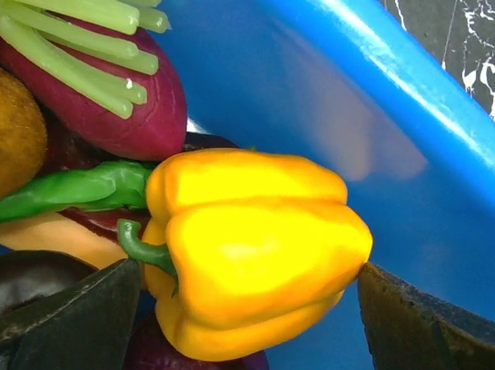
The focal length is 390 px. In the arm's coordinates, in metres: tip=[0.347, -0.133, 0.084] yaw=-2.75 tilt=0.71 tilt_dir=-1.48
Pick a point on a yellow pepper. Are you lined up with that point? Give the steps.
Yellow pepper: at (252, 248)
Where the gripper would land if it went straight down: (246, 270)
Offset right in the image ~ -0.005 m
Offset up in the image ~ 0.017 m
Image right, in the arm's axes = (cos(yaw), sin(yaw)) = (cos(-2.75), sin(-2.75)) = (-0.924, -0.382)
Image up, in the arm's axes = (-sin(yaw), cos(yaw)) = (0.382, -0.924)
Move = offset right * image right + offset up * image up = -0.005 * (-0.924, -0.382) + 0.017 * (0.382, -0.924) = (0.011, -0.014) m
New position = tip + move = (0.347, -0.133) + (0.011, -0.014) = (0.358, -0.147) m
Distance to move = sqrt(0.011**2 + (-0.014)**2) = 0.018 m
Lined up (within 0.02 m)? 0.018 < 0.02, so yes
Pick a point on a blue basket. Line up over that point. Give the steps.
Blue basket: at (313, 83)
Where the gripper would land if it went straight down: (246, 270)
Offset right in the image ~ 0.011 m
Offset up in the image ~ 0.064 m
Image right, in the arm's axes = (cos(yaw), sin(yaw)) = (cos(-2.75), sin(-2.75)) = (-0.924, -0.382)
Image up, in the arm's axes = (-sin(yaw), cos(yaw)) = (0.382, -0.924)
Move = offset right * image right + offset up * image up = 0.011 * (-0.924, -0.382) + 0.064 * (0.382, -0.924) = (0.014, -0.063) m
New position = tip + move = (0.347, -0.133) + (0.014, -0.063) = (0.361, -0.196) m
Distance to move = sqrt(0.014**2 + (-0.063)**2) = 0.065 m
Lined up to begin with (within 0.02 m)? 0.065 >= 0.02, so no
